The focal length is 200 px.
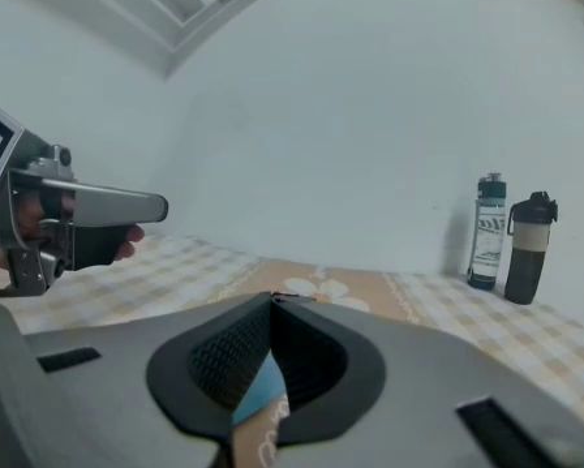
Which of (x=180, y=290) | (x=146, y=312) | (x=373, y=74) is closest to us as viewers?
(x=146, y=312)

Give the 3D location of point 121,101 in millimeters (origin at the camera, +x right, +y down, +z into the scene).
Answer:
(-663, -493, 488)

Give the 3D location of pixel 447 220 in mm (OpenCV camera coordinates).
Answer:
(416, -19, 464)

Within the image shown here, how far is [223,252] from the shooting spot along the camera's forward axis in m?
0.566

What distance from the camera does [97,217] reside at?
101mm

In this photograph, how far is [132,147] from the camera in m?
0.587

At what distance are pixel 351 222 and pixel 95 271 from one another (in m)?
0.594

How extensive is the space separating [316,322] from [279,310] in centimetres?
2.6

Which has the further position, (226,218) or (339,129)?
(226,218)

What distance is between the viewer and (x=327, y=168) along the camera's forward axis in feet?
1.686

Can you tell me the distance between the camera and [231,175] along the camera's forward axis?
1.901 feet

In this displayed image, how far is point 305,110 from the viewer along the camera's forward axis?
505 mm

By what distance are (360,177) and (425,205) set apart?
18.9 cm

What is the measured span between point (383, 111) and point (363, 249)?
0.385m

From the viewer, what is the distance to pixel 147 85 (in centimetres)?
56.1

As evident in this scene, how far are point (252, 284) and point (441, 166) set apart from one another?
554 mm

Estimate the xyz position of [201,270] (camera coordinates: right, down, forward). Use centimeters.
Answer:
(-19.7, 8.6, 41.2)

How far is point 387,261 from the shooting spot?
1.668 ft

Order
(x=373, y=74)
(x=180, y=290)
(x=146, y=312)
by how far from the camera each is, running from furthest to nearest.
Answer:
(x=373, y=74), (x=180, y=290), (x=146, y=312)

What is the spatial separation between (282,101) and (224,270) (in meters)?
0.513

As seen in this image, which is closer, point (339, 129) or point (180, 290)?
point (180, 290)

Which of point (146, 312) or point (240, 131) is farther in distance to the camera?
point (240, 131)

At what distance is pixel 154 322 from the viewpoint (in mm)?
66
